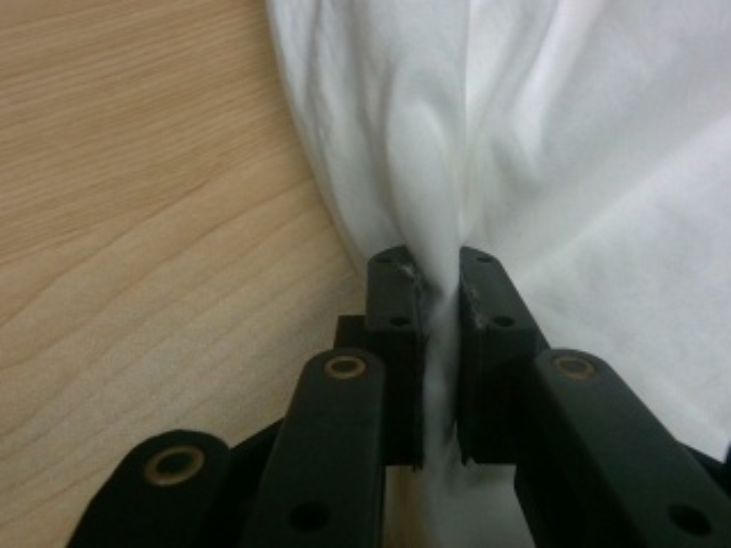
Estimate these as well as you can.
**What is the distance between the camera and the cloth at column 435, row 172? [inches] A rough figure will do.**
approximately 4 in

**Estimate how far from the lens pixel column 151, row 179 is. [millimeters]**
approximately 136 mm

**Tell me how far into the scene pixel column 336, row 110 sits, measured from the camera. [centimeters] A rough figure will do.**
approximately 13 cm

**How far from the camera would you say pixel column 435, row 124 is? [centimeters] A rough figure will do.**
approximately 12 cm

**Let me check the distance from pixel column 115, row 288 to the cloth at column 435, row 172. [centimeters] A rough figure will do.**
approximately 8 cm

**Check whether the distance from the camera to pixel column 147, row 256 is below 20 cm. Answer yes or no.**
yes

